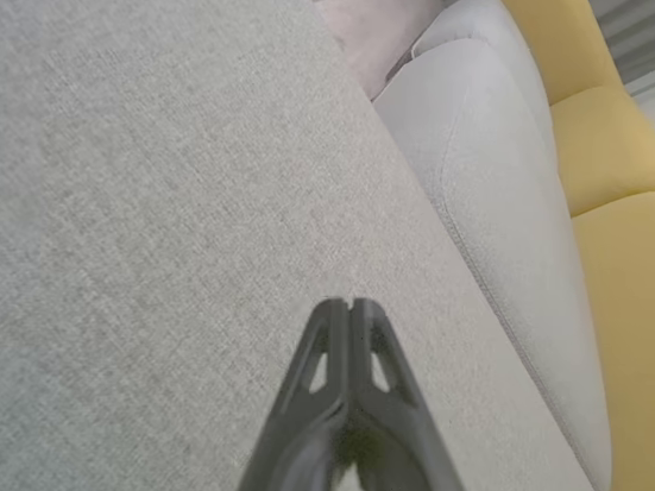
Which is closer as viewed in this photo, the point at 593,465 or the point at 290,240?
the point at 290,240

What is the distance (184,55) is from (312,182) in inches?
3.20

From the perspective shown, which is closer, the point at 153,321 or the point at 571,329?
the point at 153,321

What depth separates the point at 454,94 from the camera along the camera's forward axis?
0.98m

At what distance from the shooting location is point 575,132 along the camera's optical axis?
2176 mm

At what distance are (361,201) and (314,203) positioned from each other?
5.5cm

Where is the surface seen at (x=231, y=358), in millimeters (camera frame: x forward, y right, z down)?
(194, -32, 38)

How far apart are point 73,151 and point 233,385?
88 mm

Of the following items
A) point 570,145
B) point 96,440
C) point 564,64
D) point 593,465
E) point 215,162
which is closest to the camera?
point 96,440

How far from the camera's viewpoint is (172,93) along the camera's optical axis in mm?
227

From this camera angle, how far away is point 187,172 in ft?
0.70

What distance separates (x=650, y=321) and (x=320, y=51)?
1.00m

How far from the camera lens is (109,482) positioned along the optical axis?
0.15 meters

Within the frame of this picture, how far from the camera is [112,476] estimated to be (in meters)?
0.15

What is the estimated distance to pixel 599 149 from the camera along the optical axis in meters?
1.93

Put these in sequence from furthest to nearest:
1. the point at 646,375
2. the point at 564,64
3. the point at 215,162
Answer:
the point at 564,64 > the point at 646,375 > the point at 215,162

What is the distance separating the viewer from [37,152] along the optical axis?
6.57 inches

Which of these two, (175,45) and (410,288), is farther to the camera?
(410,288)

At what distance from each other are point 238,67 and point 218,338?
14.3 centimetres

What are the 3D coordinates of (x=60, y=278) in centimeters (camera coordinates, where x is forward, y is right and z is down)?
(15.7, -7.2, 0.9)

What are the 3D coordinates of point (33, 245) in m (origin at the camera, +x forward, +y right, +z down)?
(0.155, -0.077, 0.000)

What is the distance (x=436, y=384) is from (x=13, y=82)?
0.23 metres

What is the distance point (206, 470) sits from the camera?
16.8 cm
